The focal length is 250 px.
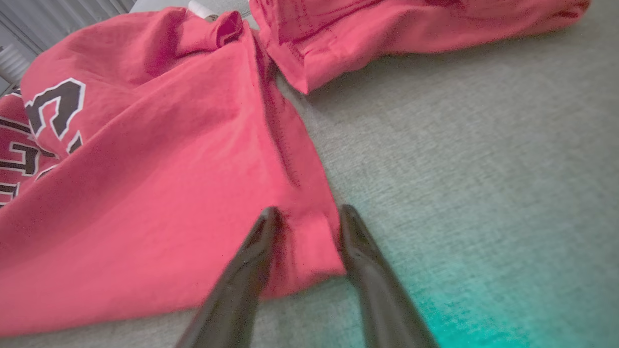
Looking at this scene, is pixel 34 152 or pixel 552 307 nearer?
pixel 552 307

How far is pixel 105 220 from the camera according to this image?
136 millimetres

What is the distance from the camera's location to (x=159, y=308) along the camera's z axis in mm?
101

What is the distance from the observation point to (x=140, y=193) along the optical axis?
0.141m

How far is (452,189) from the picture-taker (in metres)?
0.091

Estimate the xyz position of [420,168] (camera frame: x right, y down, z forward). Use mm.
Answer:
(44, -2, 99)

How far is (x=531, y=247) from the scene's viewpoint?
74 mm

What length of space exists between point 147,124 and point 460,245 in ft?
0.557

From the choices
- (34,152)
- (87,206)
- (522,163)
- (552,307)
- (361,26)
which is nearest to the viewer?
(552,307)

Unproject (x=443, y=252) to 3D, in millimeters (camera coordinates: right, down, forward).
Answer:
(45, 26, 81)

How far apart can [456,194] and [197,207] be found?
116 millimetres

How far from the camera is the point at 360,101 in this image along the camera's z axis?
12.9 centimetres

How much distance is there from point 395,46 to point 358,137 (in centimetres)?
4.6

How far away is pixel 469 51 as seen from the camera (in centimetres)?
13.0

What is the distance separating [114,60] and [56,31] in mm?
3798

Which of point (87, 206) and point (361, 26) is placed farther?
point (87, 206)

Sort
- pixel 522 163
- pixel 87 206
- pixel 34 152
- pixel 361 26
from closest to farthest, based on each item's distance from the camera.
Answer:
1. pixel 522 163
2. pixel 361 26
3. pixel 87 206
4. pixel 34 152

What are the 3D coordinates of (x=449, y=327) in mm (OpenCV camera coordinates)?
(41, 45, 69)

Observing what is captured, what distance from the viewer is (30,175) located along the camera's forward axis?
17.7 centimetres

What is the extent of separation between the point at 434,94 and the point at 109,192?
18.4 centimetres

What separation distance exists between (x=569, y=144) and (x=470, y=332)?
0.252ft

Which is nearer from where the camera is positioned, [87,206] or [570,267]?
[570,267]

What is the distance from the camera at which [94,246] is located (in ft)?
0.417
